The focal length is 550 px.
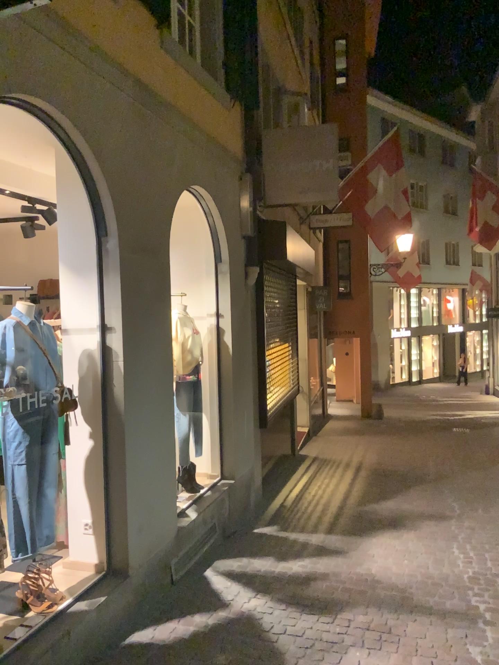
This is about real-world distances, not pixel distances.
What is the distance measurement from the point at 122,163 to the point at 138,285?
0.75m

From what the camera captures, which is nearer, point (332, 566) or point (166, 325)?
point (166, 325)

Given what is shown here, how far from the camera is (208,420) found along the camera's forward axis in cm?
500

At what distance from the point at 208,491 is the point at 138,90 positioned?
3196 millimetres

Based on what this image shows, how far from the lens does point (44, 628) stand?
2742 mm

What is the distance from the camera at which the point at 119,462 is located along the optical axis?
339cm

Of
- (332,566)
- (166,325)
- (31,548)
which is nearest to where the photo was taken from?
(31,548)

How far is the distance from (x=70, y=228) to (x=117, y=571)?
209 cm

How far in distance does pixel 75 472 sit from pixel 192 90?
3.08 metres

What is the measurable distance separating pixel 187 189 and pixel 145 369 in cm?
158

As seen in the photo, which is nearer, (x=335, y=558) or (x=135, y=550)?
(x=135, y=550)

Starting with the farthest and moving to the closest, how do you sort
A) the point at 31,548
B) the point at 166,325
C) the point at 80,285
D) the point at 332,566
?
the point at 332,566 → the point at 166,325 → the point at 80,285 → the point at 31,548

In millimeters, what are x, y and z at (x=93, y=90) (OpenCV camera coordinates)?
(-853, -1291, 3045)

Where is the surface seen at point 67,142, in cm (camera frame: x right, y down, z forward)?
(-96, -97, 294)

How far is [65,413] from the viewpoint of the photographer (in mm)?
3104

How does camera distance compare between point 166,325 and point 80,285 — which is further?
point 166,325

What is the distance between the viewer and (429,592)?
3.75 meters

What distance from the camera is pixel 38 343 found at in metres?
2.96

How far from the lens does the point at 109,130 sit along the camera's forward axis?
322cm

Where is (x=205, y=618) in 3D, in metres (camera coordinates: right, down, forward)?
(-0.26, 1.74, 3.28)

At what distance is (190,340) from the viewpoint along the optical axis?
191 inches

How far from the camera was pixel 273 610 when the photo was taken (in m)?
3.40

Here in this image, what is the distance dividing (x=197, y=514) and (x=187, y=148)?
290 centimetres
